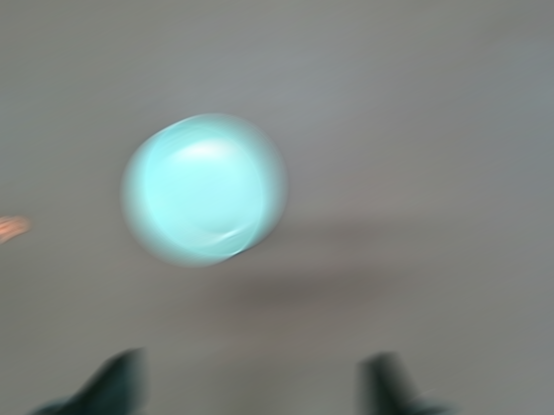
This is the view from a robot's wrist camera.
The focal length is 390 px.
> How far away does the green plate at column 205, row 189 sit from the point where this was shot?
Approx. 56.0 centimeters
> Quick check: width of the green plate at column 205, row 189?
Approx. 20.0 centimeters
